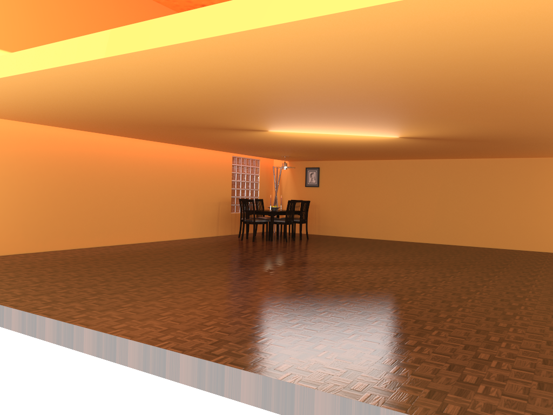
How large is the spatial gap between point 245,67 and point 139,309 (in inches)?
76.2

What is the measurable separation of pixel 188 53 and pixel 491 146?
569 cm

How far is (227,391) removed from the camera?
97.8 inches

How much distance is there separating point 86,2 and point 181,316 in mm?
5780

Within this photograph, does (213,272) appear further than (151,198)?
No

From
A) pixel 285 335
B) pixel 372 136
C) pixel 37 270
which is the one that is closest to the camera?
pixel 285 335

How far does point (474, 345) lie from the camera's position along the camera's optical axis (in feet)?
9.70

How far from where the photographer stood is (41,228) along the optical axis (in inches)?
264

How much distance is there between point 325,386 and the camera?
7.41 ft

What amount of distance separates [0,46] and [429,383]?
21.1 feet

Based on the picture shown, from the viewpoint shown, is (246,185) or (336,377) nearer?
(336,377)

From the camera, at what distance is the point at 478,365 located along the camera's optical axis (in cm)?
261

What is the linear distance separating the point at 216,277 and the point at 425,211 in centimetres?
605

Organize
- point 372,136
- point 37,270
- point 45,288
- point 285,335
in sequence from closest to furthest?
point 285,335 < point 45,288 < point 37,270 < point 372,136

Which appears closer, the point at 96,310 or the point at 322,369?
the point at 322,369

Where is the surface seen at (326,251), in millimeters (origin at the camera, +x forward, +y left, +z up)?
(7796, -813, -716)

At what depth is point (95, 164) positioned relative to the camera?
742cm

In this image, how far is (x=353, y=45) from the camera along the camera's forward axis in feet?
8.52

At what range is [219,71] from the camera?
3.22 metres

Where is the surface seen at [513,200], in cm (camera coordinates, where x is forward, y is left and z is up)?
(897, -444, 14)

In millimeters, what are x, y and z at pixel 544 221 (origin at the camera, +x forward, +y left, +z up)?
(8703, -4872, -260)

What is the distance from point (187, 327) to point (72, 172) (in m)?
4.78

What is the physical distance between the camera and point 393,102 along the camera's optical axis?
4.10 metres
